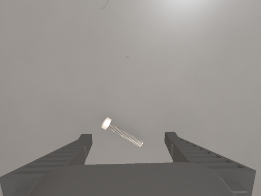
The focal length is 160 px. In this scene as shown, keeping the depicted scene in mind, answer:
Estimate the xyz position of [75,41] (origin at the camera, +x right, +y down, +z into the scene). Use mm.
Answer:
(-41, -41, 120)

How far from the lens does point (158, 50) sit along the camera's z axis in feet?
0.402

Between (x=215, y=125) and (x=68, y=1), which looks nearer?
(x=68, y=1)

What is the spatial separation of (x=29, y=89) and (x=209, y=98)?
0.467 feet

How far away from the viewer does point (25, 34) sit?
4.63 inches

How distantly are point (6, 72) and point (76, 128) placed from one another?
6.7 centimetres

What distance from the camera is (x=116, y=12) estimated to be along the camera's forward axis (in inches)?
4.57

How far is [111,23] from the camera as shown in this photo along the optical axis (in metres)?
0.118

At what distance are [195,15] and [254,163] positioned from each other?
0.447 feet

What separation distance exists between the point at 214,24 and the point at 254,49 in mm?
37

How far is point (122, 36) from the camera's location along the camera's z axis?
120mm

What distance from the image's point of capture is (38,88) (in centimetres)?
12.6

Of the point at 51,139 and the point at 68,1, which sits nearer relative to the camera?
the point at 68,1

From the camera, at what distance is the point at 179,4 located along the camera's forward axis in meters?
0.116

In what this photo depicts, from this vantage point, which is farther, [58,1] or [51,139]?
[51,139]

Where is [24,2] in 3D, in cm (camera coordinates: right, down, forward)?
(-7.4, -6.6, 11.3)

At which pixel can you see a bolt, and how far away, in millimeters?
(121, 132), 128 millimeters

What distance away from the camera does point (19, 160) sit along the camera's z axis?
0.453 ft
